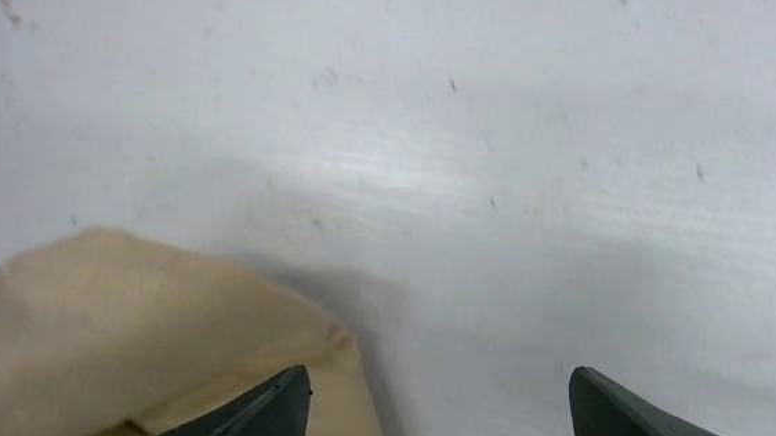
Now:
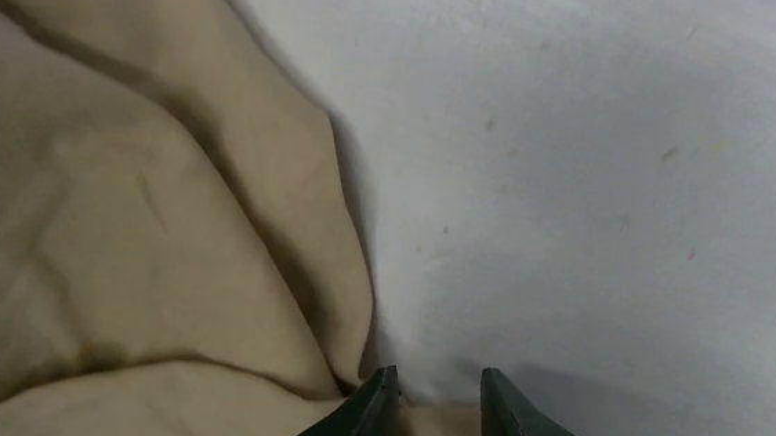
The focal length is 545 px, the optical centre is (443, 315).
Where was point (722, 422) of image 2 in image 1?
out of view
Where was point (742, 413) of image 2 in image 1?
out of view
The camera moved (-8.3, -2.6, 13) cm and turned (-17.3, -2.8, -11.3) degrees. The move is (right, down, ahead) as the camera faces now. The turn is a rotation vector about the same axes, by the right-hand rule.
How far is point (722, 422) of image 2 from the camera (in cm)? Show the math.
Same point in image 1: out of view, so can't triangulate
Depth by eye ~ 14.3 cm
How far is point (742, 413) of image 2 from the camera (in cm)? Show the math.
Same point in image 1: out of view, so can't triangulate
Depth by eye ~ 14.0 cm
